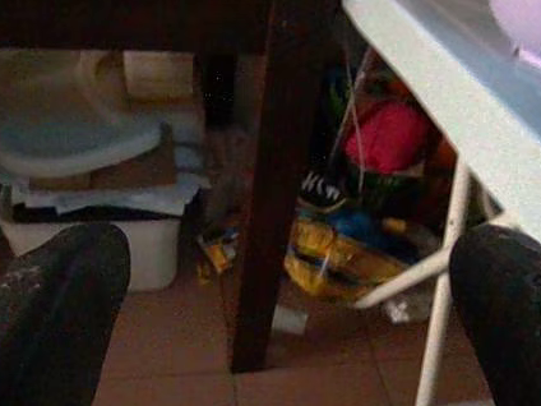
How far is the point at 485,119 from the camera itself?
284mm

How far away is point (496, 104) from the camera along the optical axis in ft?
0.903

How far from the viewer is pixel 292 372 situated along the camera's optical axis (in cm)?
92.8

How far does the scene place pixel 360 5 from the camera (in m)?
0.448

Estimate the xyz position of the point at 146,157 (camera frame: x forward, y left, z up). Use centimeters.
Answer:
(94.3, 22.7, 8.2)

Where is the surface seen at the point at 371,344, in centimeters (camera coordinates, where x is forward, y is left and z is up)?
(99.0, -19.5, -27.2)

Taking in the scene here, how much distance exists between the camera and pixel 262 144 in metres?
0.578

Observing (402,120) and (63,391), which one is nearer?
(63,391)

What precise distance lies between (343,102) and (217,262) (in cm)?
41.1

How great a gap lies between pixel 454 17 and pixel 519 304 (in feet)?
1.115

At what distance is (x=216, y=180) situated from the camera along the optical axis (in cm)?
100.0

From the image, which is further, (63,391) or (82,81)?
(82,81)

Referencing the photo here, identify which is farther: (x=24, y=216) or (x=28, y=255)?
(x=24, y=216)

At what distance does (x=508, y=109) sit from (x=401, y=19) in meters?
0.140

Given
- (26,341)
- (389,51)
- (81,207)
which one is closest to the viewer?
(26,341)

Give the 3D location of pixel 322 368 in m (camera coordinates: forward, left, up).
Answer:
(0.941, -0.095, -0.304)

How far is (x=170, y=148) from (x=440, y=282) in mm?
540

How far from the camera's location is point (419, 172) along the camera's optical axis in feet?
3.404

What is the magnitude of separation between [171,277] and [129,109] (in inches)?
13.45

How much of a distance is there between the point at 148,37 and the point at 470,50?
0.962 feet

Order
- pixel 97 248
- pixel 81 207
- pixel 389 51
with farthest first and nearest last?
pixel 81 207, pixel 389 51, pixel 97 248

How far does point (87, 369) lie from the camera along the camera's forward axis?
0.249ft

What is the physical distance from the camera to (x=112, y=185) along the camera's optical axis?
88.5cm
